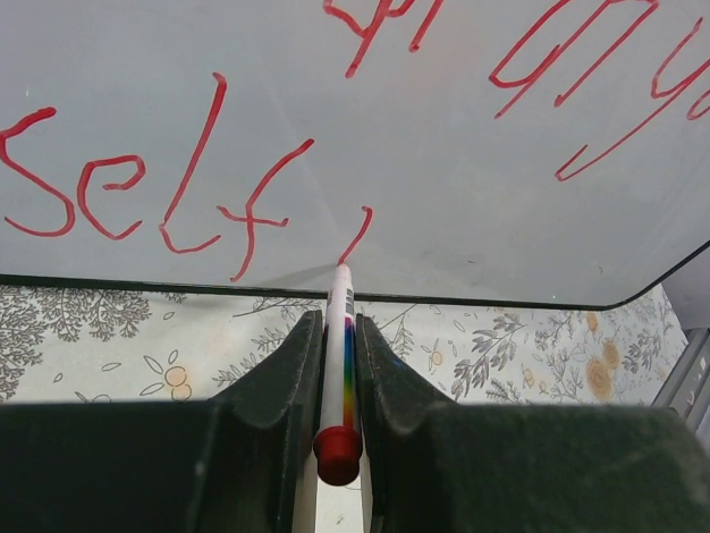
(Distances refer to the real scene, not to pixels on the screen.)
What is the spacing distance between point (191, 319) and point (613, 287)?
0.865 ft

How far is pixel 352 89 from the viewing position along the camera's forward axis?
0.470 ft

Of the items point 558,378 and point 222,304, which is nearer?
point 222,304

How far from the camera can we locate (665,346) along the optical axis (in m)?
0.519

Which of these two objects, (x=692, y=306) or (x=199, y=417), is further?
(x=692, y=306)

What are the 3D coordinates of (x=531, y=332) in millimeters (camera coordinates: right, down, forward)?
(147, 55, 373)

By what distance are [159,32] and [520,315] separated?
33.2 centimetres

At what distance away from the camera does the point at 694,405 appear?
1.710 ft

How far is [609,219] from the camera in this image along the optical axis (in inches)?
9.32

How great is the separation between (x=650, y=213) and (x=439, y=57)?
17.1 cm

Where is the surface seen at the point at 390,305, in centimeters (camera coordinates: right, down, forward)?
(2.3, 2.5, 28.9)

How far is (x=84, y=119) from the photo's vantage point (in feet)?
0.413

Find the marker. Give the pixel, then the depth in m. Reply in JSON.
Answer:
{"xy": [339, 324], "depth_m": 0.138}

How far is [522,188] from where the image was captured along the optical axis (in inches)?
7.89

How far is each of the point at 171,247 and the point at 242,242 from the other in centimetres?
2.7

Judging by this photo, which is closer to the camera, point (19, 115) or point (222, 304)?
point (19, 115)

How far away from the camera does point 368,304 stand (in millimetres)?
278

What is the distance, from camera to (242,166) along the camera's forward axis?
153mm
